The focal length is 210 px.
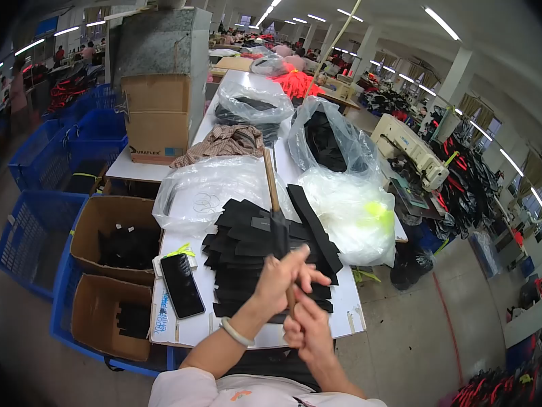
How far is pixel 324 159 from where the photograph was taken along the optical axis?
2.634ft

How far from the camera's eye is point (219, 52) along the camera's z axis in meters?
2.706

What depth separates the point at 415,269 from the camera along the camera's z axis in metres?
1.308

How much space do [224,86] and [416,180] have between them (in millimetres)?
1156

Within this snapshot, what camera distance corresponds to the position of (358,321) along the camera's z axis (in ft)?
1.682

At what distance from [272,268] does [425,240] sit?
1.797m

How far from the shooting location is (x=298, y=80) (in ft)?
6.519

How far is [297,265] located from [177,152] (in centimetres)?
74.8

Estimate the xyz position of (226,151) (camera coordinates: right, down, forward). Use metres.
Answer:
(-0.187, -0.221, 0.846)

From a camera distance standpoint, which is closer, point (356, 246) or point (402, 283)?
point (356, 246)

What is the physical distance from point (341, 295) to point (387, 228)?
0.283m

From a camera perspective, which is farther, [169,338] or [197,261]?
[197,261]

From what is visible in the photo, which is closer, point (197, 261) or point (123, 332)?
point (197, 261)

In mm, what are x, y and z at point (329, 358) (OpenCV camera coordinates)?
(94, 254, 263)

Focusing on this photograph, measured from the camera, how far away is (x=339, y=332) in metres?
0.483

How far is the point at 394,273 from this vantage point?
143.6cm

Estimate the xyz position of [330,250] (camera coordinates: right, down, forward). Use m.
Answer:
(0.166, 0.131, 0.552)

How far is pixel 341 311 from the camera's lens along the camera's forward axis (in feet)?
1.729

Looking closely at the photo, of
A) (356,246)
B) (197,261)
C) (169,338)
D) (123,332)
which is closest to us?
(169,338)

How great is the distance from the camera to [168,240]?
0.552 m

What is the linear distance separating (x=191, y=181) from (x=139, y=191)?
0.446m

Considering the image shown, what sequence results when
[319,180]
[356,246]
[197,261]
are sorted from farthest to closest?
1. [319,180]
2. [356,246]
3. [197,261]

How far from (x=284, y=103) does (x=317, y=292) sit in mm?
1008
